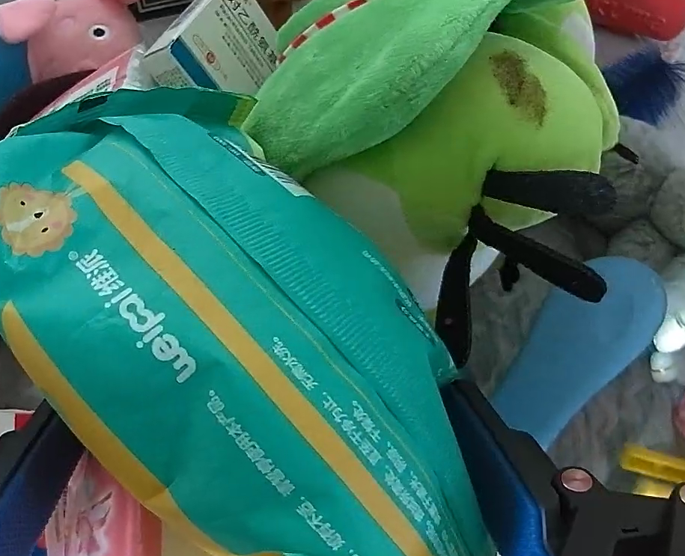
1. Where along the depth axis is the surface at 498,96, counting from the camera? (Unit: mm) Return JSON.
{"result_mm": 103}
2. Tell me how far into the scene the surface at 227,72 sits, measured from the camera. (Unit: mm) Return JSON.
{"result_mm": 172}
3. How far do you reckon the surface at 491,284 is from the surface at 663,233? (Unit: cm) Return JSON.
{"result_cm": 9.8}
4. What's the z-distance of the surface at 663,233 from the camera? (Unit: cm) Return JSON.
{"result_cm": 19.0}
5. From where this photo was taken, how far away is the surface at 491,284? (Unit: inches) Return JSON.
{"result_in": 9.3}
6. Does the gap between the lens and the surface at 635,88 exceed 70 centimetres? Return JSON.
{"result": false}
